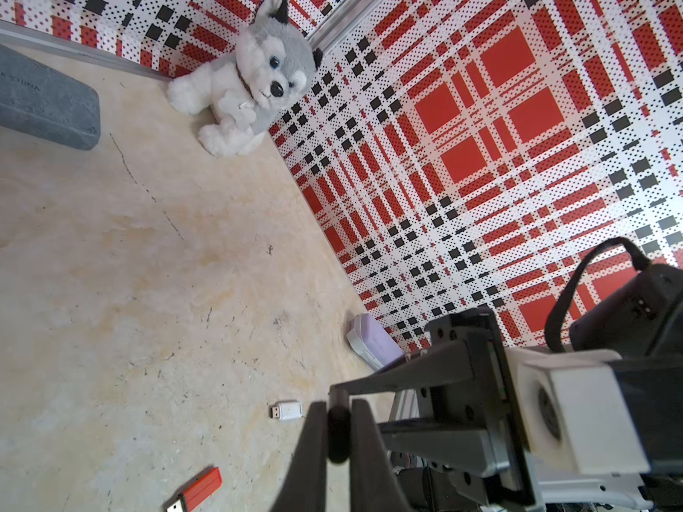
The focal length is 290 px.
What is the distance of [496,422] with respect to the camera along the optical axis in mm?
159

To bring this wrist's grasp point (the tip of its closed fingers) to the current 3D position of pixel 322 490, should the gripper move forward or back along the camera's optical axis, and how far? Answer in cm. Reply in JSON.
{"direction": "back", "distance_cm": 3.3}

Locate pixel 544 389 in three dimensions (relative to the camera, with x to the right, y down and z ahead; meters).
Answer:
(0.077, 0.047, 0.110)

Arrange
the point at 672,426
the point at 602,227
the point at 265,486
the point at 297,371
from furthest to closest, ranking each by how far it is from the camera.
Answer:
the point at 602,227 > the point at 297,371 > the point at 265,486 > the point at 672,426

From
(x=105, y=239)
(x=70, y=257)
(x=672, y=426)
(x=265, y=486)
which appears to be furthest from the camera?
(x=265, y=486)

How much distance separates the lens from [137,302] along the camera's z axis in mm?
299

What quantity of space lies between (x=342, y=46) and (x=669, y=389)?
0.732 m

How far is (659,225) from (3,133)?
0.941m

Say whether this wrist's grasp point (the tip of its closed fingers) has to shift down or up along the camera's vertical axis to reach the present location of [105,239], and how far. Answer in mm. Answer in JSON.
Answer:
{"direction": "up", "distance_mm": 66}

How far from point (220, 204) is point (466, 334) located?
402 millimetres

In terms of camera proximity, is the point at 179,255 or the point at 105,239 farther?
the point at 179,255

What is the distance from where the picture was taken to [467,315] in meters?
0.192

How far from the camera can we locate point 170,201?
0.379m

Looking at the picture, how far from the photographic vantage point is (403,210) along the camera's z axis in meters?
0.690

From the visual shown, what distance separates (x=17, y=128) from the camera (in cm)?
26.7

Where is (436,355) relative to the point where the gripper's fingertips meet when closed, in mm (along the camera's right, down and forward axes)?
(56, 5, 74)

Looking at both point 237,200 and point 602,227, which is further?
point 602,227

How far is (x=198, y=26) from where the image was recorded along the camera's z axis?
0.469m

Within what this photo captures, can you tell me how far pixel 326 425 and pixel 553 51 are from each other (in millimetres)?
700

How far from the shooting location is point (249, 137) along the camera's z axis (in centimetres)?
48.3

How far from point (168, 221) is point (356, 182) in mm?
451

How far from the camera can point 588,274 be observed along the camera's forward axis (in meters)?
0.595

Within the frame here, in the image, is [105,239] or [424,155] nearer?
[105,239]

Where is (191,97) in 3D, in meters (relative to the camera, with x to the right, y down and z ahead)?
(-0.237, -0.235, 0.451)

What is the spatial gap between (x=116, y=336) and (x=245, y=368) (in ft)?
0.492

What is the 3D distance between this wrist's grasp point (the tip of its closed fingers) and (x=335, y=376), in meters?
0.446

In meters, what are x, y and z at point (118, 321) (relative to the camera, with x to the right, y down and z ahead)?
(-0.219, 0.060, 0.279)
